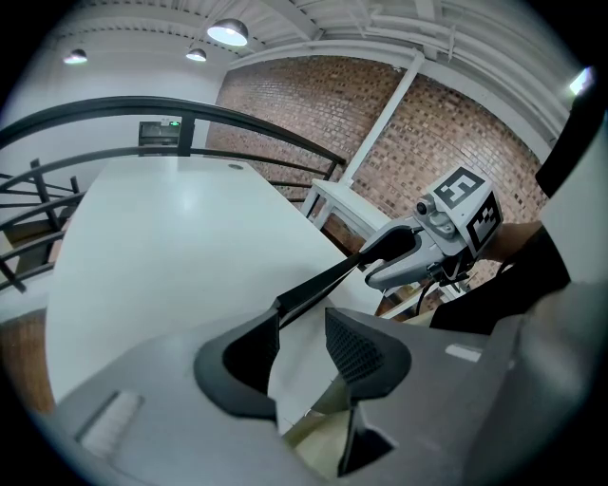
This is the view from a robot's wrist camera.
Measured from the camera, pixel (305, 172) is 200.6 cm away.
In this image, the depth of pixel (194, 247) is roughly 20.8 cm.
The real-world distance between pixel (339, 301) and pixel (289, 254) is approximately 13.9 cm.
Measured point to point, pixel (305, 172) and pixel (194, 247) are 208.9 cm apart.
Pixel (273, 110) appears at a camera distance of 205.0 cm.
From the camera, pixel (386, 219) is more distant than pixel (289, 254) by 78.4 cm.
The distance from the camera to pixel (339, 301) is 26.4 cm.
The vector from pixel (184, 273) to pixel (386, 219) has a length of 127.6 cm.
